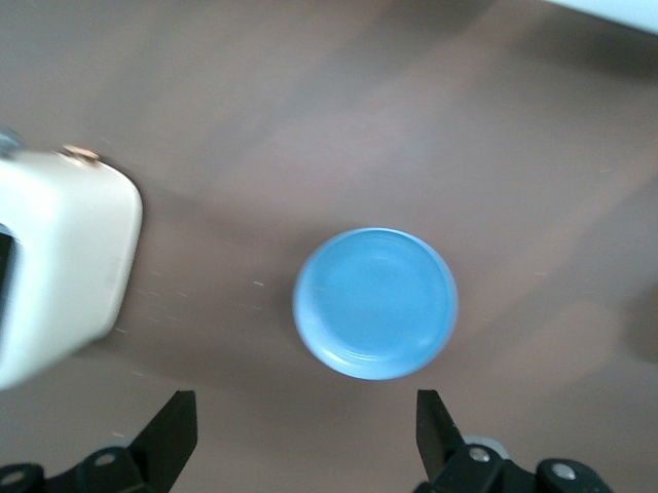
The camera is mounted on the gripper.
What's the distance from my viewpoint to pixel [219, 192]? Give it in cm. Leave out the unit.

49.9

Estimate the real-world distance between pixel [31, 197] and pixel [121, 294]. Give it in cm. Leave out the unit.

21.0

Guess how far pixel [267, 219] is from the lens. Give it in cm. Leave out the unit.

50.4

Estimate the distance from the camera to pixel [31, 197]. Give it in cm. Leave out the unit.

34.1

